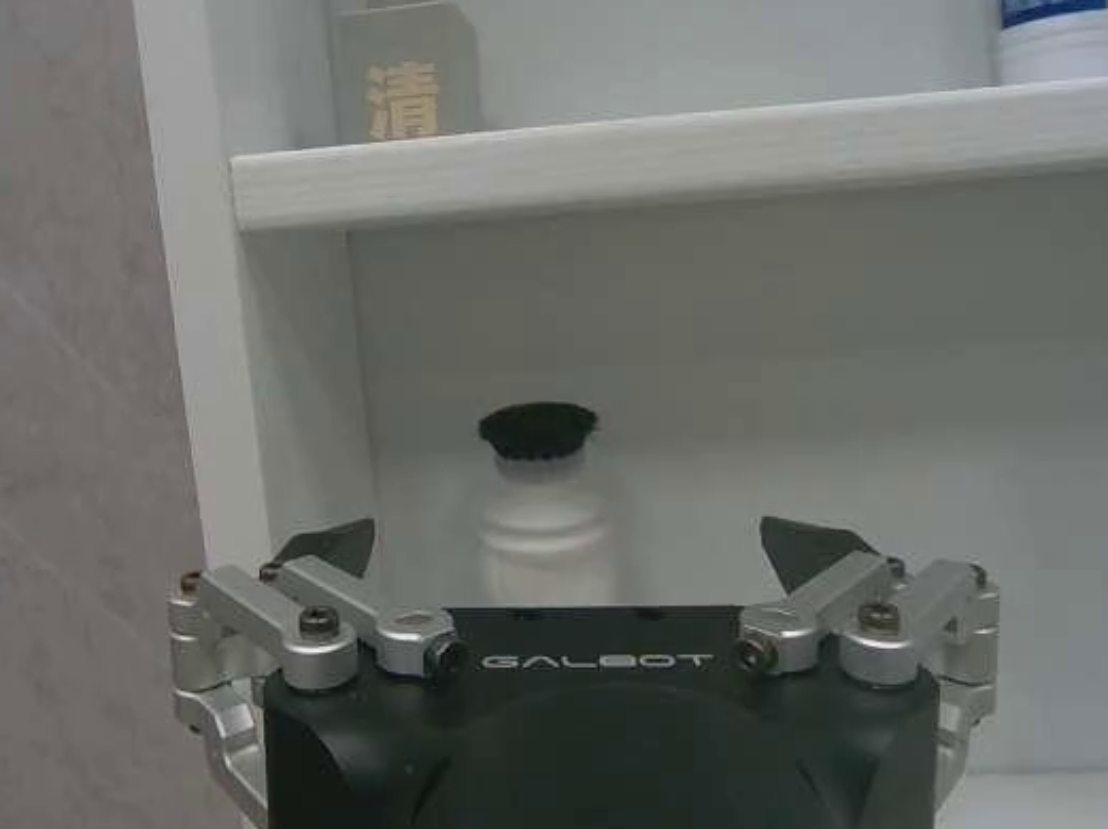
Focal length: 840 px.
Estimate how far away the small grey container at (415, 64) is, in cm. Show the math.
True size ≈ 4.0 cm
Opposite edges: (337, 69), (477, 61)
Size in the image = √((477 − 337)² + (69 − 61)²) = 140 px
Distance from the camera = focal length × true size / size in the image = 840 × 4.0 / 140 = 24.0 cm
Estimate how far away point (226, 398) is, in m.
0.199
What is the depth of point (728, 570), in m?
0.299
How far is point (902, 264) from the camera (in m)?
0.281
